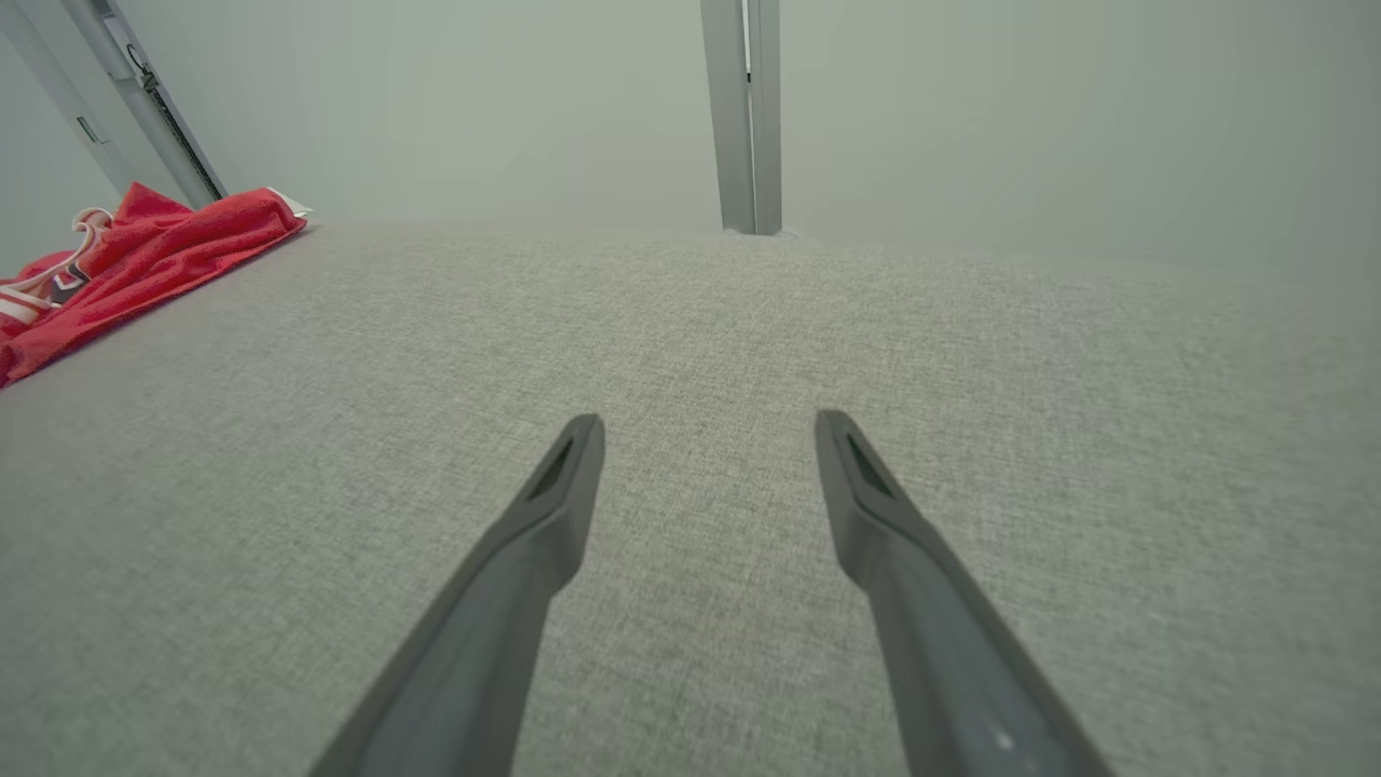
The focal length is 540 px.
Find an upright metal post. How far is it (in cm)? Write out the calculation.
Location: (743, 108)
Edge pixels: (712, 117), (780, 117)
Apparent size = 780 - 712 = 68 px
Actual size ≈ 7.0 cm
Distance from the camera = focal length × actual size / apparent size = 540 × 7.0 / 68 = 55.6 cm
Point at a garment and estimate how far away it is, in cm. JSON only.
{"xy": [139, 244], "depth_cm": 32.4}
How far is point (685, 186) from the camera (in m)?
0.61
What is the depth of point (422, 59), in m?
0.65
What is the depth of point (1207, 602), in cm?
10.7
